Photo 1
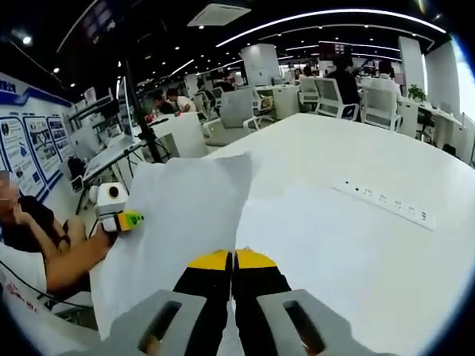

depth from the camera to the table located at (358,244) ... 8.3 inches
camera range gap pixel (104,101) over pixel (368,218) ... 109.9 inches
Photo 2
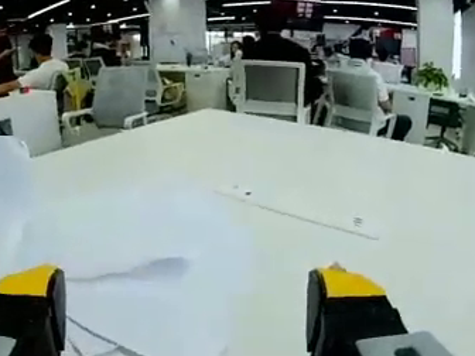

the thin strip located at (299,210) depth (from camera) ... 19.1 inches
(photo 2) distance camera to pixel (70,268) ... 12.2 inches
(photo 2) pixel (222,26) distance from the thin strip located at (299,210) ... 225.3 inches
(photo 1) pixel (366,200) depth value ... 11.0 inches
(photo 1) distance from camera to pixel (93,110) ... 117.1 inches
